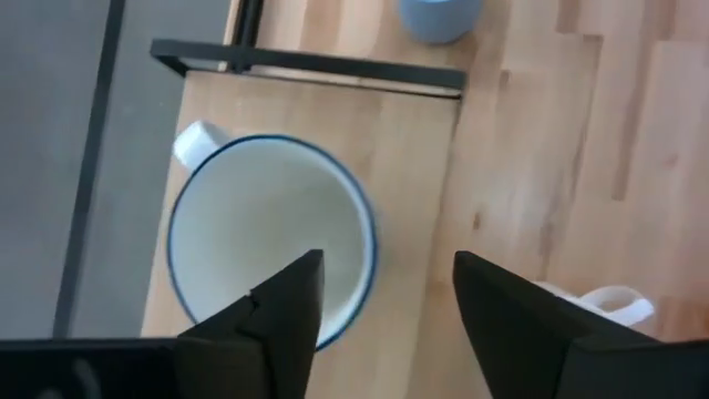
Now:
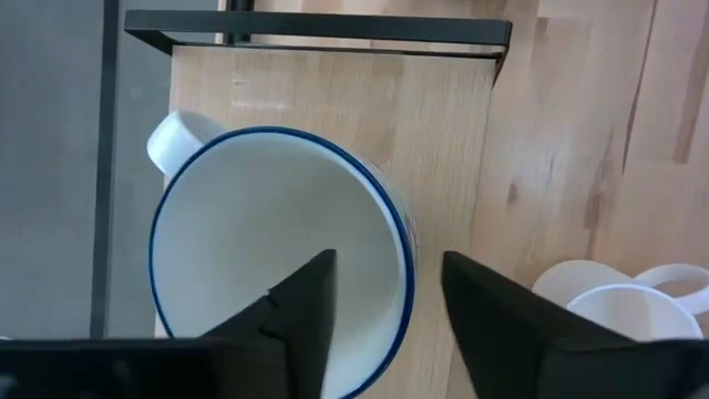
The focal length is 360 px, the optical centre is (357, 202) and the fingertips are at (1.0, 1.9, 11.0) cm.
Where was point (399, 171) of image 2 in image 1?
[375, 188]
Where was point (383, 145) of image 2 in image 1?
[364, 166]
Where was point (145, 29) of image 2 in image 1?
[167, 55]
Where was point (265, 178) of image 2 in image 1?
[266, 179]
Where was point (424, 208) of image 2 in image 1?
[393, 222]
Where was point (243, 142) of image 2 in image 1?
[254, 146]
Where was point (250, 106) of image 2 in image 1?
[250, 127]
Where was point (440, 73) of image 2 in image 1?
[412, 109]
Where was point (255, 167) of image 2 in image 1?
[259, 169]
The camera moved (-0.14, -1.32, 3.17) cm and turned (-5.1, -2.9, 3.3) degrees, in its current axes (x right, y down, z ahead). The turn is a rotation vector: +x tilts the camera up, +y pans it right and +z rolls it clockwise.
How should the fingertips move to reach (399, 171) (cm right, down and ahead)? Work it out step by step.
Match in image 1: (375, 188)
Lens distortion: small
Corrected for the turn = (375, 188) rotated by (5.1, 2.9, -3.3) degrees = (392, 154)
Shift in y = 154 - 171 = -17 px
Pixels from centre = 154 - 202 = -48 px
Depth = (focal length * move down - pixels from centre * move ahead) / shift = (360 * (-1.32) - (-48) * 3.17) / (-17) = (-475.2 - (-152.16)) / (-17) = -323.04 / (-17) = 19.0 cm
Right of the camera = (x - centre x) * depth / focal length = (399 - 357) * 19.0 / 360 = 2.2 cm
Down from the camera = (y - centre y) * depth / focal length = (171 - 202) * 19.0 / 360 = -1.6 cm
From the fingertips = (right, down, depth) - fingertips = (2.2, -1.6, 19.0) - (1.0, 1.9, 11.0) = (1.2, -3.5, 8.0) cm
Would the fingertips close on that exact spot? no
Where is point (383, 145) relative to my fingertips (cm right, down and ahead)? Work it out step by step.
Match in image 1: (364, 166)
Lens distortion: small
Corrected for the turn = (364, 166) rotated by (5.1, 2.9, -3.3) degrees = (379, 132)
Shift in y = 132 - 145 = -13 px
Pixels from centre = 132 - 202 = -70 px
Depth = (focal length * move down - pixels from centre * move ahead) / shift = (360 * (-1.32) - (-70) * 3.17) / (-13) = (-475.2 - (-221.9)) / (-13) = -253.3 / (-13) = 19.5 cm
Right of the camera = (x - centre x) * depth / focal length = (383 - 357) * 19.5 / 360 = 1.4 cm
Down from the camera = (y - centre y) * depth / focal length = (145 - 202) * 19.5 / 360 = -3.1 cm
From the fingertips = (right, down, depth) - fingertips = (1.4, -3.1, 19.5) - (1.0, 1.9, 11.0) = (0.4, -5.0, 8.5) cm
Would the fingertips close on that exact spot? no
